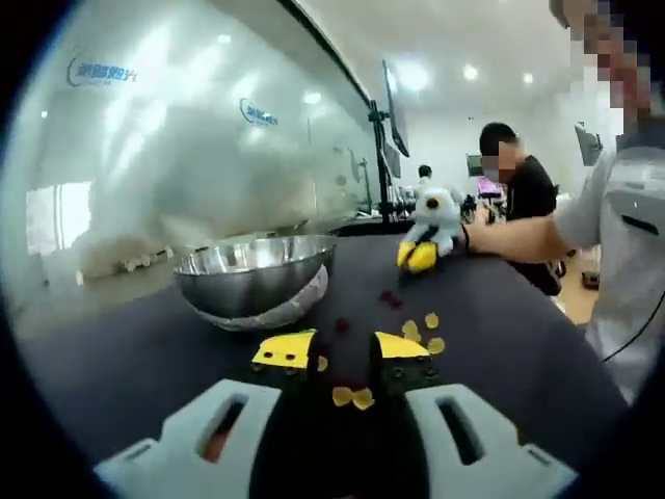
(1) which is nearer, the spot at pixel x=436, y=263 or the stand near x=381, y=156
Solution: the spot at pixel x=436, y=263
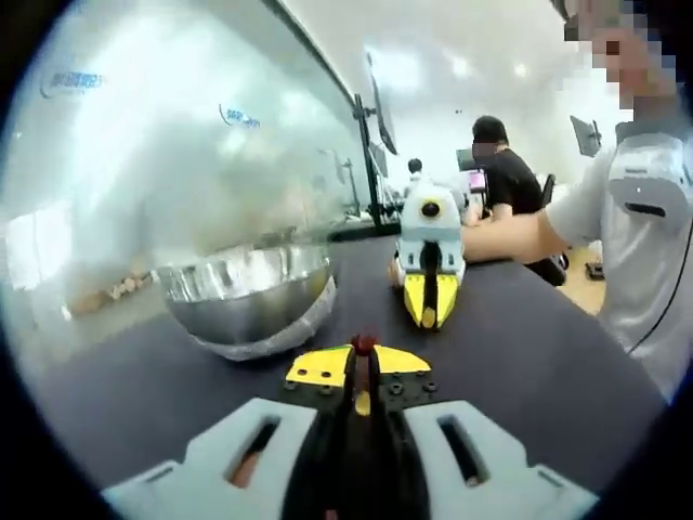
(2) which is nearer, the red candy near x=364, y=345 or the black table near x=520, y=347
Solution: the red candy
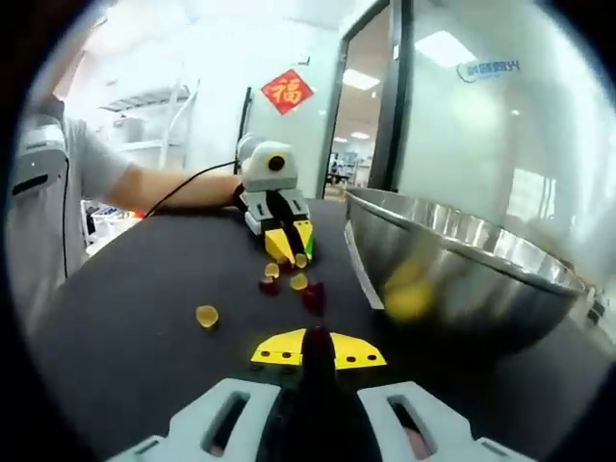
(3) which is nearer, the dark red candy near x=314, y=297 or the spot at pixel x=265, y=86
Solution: the dark red candy near x=314, y=297
